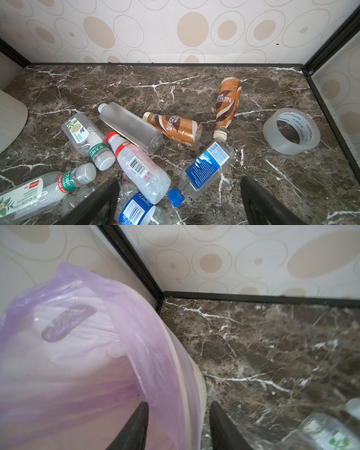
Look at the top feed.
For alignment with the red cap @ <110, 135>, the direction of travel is left.
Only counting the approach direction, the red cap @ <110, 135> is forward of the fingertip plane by 20.8 centimeters.
